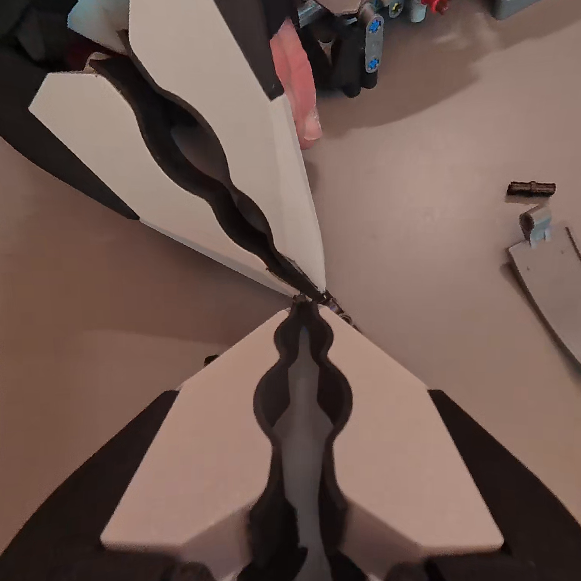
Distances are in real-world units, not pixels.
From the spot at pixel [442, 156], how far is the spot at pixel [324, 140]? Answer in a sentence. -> The distance from the spot at pixel [442, 156] to the spot at pixel [324, 140] is 0.050 meters.
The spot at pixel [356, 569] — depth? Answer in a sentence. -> The spot at pixel [356, 569] sits 0.130 meters from the camera.
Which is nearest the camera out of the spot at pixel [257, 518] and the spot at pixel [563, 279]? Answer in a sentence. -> In the depth comparison of the spot at pixel [257, 518] and the spot at pixel [563, 279], the closer one is the spot at pixel [257, 518].
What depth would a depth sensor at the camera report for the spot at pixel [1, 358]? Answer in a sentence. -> The estimated depth of the spot at pixel [1, 358] from the camera is 0.182 meters.
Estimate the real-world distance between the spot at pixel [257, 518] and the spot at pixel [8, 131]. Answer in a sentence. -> The spot at pixel [257, 518] and the spot at pixel [8, 131] are 0.135 meters apart.
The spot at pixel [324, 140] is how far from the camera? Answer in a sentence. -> The z-distance from the camera to the spot at pixel [324, 140] is 0.193 meters.
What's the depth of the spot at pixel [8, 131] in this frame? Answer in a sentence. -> The spot at pixel [8, 131] has a depth from the camera of 0.136 meters.
